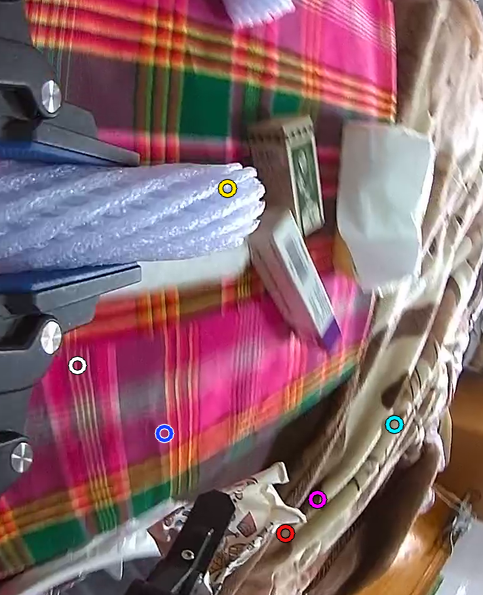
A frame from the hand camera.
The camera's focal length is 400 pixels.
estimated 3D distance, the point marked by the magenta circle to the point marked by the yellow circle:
70.0 cm
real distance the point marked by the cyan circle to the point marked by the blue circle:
65.1 cm
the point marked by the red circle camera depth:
68.5 cm
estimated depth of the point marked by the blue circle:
25.5 cm
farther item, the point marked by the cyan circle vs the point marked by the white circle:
the point marked by the cyan circle
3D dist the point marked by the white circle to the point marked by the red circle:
67.2 cm
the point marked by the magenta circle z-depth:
66.6 cm
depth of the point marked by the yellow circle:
11.3 cm
